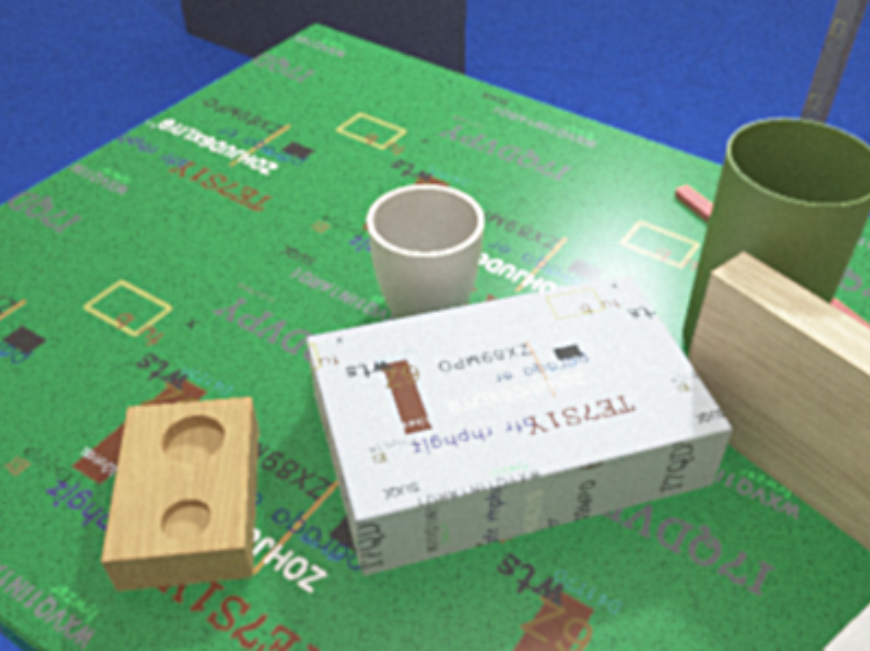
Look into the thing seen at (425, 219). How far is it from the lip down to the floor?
2 inches

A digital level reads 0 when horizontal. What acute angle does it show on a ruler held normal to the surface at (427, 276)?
3°

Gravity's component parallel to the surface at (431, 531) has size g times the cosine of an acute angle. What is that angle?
0°

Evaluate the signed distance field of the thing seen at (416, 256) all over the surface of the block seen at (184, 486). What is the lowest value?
4 inches

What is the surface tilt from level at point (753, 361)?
90°

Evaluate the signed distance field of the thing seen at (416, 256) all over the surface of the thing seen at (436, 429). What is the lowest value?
1 inch

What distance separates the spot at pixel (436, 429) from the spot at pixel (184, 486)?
5 inches

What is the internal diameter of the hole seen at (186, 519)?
1 inch

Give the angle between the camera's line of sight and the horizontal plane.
44°

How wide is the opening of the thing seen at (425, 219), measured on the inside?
2 inches

